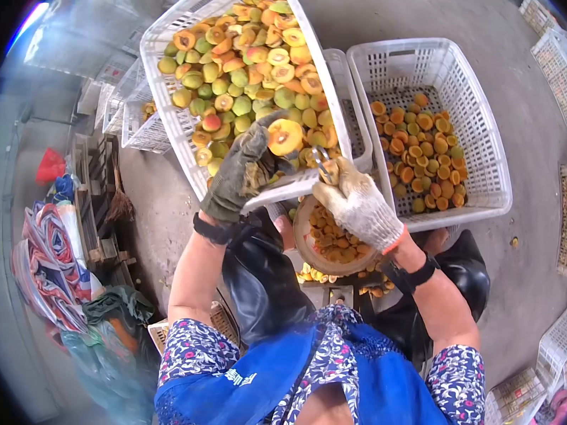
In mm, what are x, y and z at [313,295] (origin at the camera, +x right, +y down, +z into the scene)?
(117, 329, 813)

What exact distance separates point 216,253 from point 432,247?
0.621 metres

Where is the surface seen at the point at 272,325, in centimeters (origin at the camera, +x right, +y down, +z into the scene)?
(-2.4, 23.0, 40.2)

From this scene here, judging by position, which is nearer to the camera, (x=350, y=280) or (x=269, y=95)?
(x=269, y=95)

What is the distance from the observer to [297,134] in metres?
0.282

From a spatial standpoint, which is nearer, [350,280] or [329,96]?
[329,96]

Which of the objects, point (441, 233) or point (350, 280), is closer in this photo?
point (441, 233)

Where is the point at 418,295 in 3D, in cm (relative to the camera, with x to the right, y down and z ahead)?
(18.2, 11.3, 24.0)

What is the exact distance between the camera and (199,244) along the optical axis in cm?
30.7

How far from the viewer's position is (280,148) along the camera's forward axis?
0.943 feet

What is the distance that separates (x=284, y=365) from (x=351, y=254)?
469 mm

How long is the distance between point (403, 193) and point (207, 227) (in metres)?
0.635

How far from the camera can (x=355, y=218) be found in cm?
25.1

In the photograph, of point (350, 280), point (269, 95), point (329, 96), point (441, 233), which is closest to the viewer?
point (329, 96)

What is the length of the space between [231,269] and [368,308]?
0.323 m

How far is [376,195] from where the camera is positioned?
249 millimetres

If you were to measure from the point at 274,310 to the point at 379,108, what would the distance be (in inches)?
28.15

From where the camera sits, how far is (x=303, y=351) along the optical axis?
0.236 meters

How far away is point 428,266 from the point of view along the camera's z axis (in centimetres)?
23.2

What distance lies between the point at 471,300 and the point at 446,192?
0.459m

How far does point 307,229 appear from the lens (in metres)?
0.683

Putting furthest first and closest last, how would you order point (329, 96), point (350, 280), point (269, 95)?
1. point (350, 280)
2. point (269, 95)
3. point (329, 96)

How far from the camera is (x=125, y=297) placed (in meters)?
1.008
